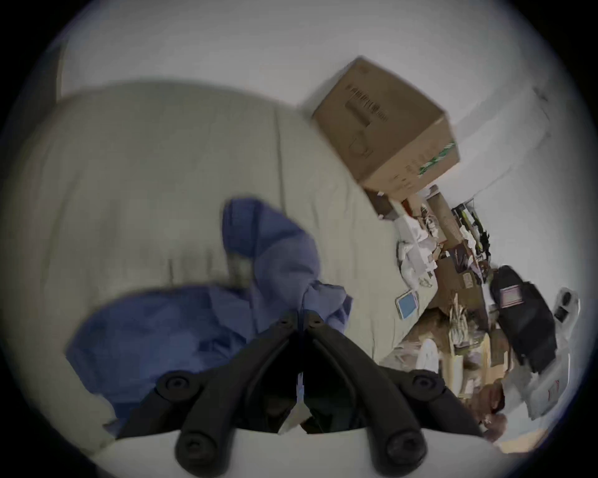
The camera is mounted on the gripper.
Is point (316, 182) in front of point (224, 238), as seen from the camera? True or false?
False
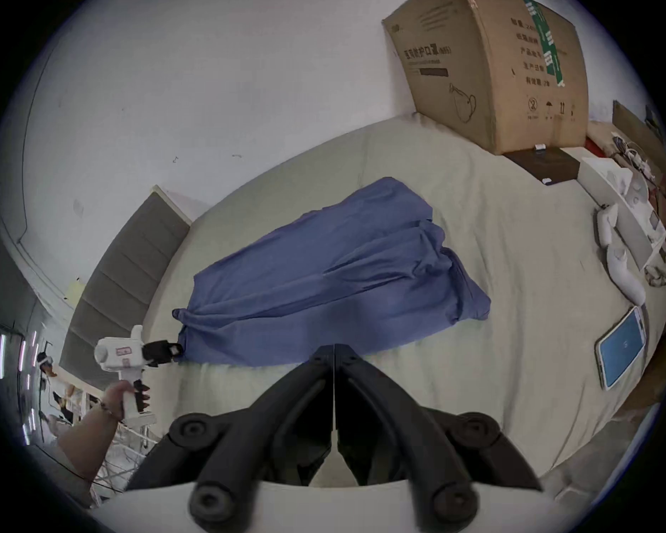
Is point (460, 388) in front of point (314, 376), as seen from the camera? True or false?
False
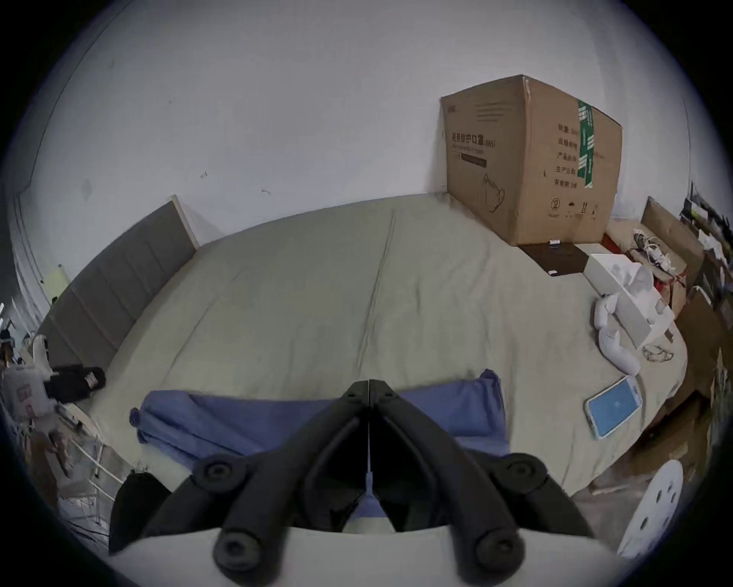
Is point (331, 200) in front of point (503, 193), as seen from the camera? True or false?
False
